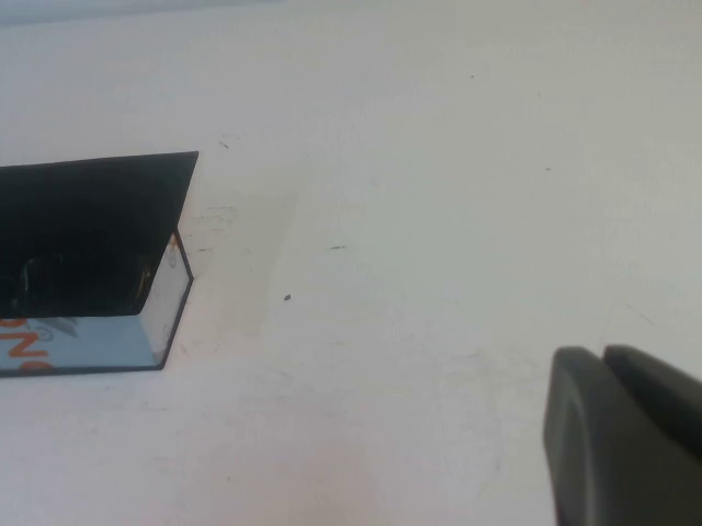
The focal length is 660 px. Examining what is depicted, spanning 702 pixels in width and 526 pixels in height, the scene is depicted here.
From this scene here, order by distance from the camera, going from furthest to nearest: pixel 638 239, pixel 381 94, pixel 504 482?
pixel 381 94 → pixel 638 239 → pixel 504 482

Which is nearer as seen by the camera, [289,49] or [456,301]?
[456,301]

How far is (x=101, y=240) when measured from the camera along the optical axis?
324mm

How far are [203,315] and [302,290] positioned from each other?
5.2 cm

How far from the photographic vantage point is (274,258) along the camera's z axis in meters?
0.37

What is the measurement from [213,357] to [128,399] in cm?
4.1

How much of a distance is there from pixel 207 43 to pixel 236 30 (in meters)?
0.04

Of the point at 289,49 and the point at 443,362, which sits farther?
the point at 289,49

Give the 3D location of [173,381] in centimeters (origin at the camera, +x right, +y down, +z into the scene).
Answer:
(-8.0, 4.8, 30.6)

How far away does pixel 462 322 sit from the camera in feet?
1.02

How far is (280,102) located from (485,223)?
22.7 cm

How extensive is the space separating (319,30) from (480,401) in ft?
1.50

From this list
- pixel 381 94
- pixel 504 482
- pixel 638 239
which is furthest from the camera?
pixel 381 94

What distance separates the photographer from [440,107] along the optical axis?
0.48 metres

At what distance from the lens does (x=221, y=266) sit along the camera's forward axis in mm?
370

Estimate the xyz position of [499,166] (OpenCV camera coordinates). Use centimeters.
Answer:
(9.3, -6.9, 41.3)

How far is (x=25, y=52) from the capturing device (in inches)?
25.68

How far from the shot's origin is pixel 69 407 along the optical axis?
0.30 m

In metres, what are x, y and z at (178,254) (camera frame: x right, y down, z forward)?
(-0.086, -0.011, 0.336)

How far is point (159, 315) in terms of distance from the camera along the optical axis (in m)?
0.31

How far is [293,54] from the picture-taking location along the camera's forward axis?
590 mm

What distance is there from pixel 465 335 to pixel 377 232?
9.6 cm
